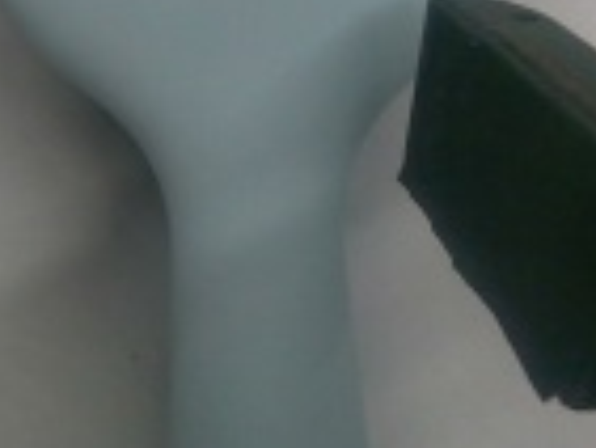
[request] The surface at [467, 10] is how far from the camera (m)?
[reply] 0.098 m
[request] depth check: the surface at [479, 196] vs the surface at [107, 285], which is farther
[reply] the surface at [107, 285]
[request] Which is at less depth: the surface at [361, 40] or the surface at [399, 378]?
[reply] the surface at [361, 40]
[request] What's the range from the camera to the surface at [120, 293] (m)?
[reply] 0.133 m
